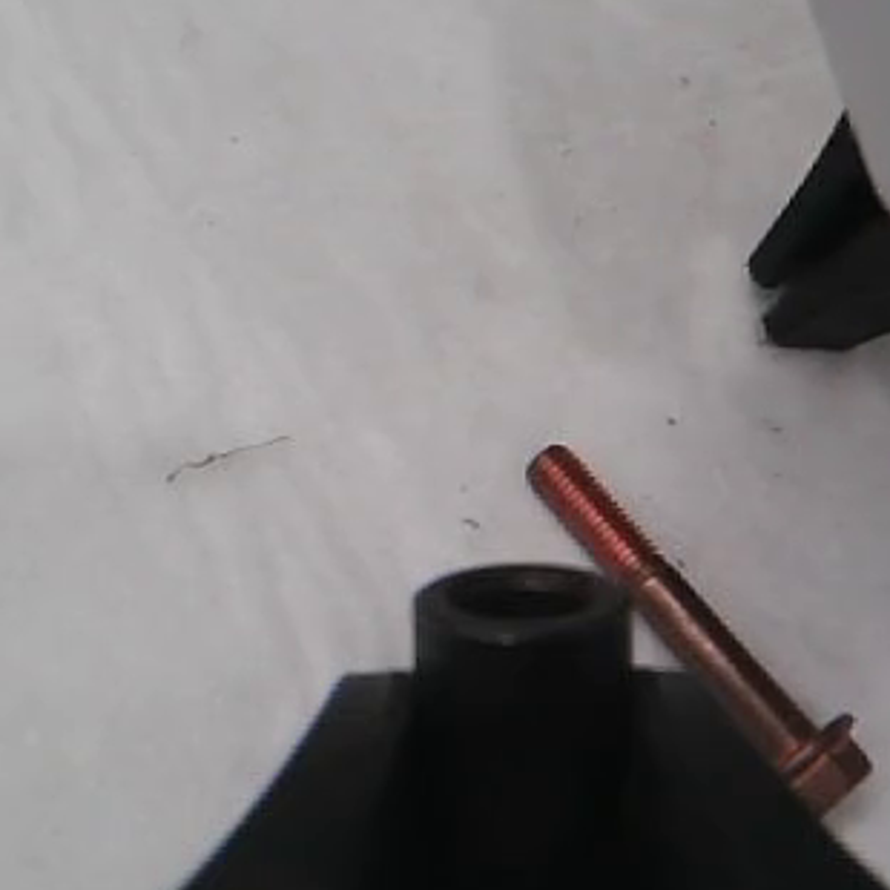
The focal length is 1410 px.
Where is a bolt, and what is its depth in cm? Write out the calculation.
Position in the image: (690, 618)
Edge pixels: (552, 449), (850, 787)
Apparent size = √((850 - 552)² + (787 - 449)²) = 451 px
Real size ≈ 7.2 cm
Depth = focal length × real size / apparent size = 1410 × 7.2 / 451 = 22.5 cm
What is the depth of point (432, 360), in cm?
25.6
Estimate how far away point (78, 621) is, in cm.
21.7
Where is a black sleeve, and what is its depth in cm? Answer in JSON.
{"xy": [518, 811], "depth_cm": 10.4}
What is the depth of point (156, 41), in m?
0.282
